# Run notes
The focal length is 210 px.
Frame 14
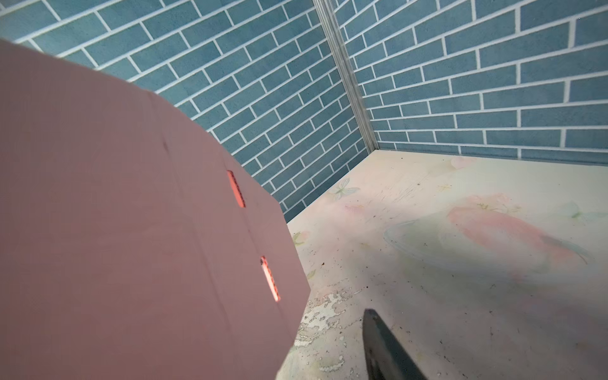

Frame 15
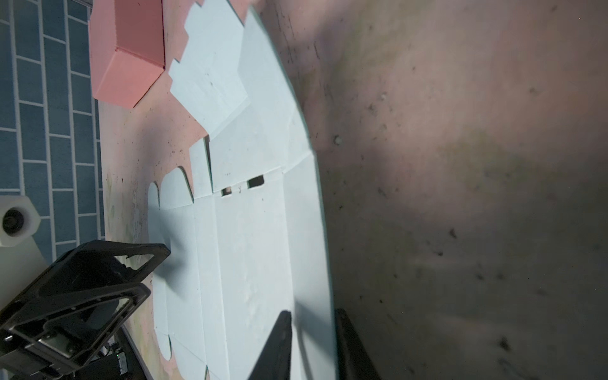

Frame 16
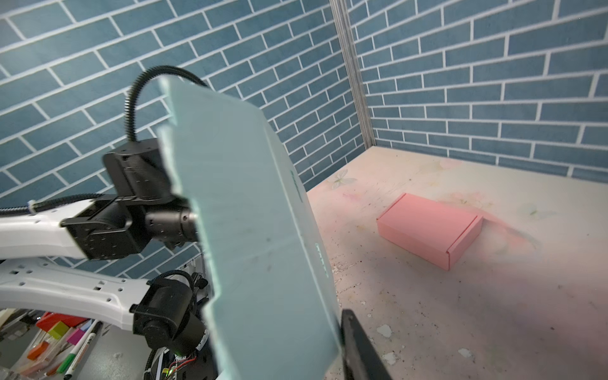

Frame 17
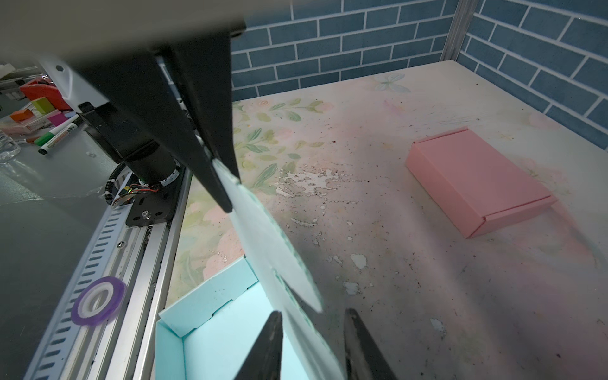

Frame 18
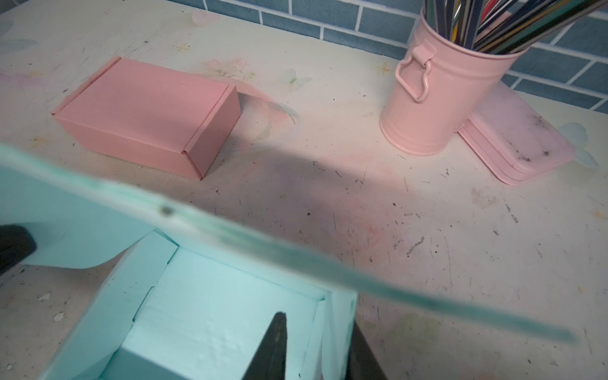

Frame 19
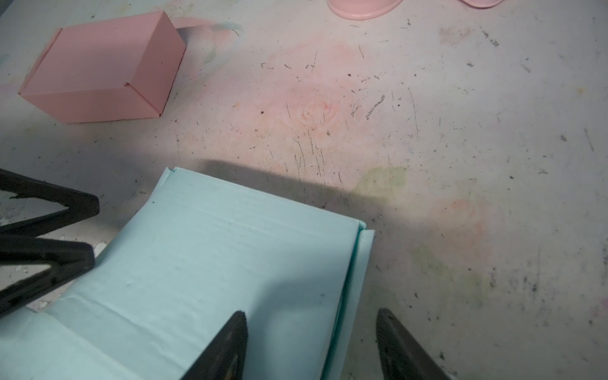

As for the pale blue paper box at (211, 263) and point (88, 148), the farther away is point (88, 148).
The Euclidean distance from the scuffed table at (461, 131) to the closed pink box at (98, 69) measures 35.9 cm.
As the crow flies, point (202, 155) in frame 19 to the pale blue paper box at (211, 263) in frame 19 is 13.6 cm.
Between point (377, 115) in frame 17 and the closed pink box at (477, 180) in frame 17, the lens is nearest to the closed pink box at (477, 180) in frame 17.
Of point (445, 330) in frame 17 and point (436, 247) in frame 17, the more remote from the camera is point (436, 247) in frame 17.
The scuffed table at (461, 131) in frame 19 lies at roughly 17.7 cm from the camera.
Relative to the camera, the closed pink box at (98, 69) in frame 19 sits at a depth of 22.6 cm.
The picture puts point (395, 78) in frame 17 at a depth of 58.3 cm.
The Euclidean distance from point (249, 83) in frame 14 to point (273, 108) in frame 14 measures 9.1 cm.
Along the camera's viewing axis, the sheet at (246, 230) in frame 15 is 13.8 cm out.
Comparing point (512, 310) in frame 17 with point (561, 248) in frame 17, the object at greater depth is point (561, 248) in frame 17.
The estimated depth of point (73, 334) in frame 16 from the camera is 57.2 cm.
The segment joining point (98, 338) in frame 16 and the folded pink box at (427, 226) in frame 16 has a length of 85.7 cm.
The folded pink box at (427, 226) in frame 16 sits 40.4 cm from the camera.
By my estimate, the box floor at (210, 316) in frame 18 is 17.7 cm from the camera.
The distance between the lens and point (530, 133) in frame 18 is 25.4 cm.
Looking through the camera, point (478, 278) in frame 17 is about 25.4 cm away.
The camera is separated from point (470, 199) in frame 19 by 15.9 cm.
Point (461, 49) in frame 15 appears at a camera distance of 7.1 cm.
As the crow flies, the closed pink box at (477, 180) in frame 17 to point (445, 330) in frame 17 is 18.5 cm.
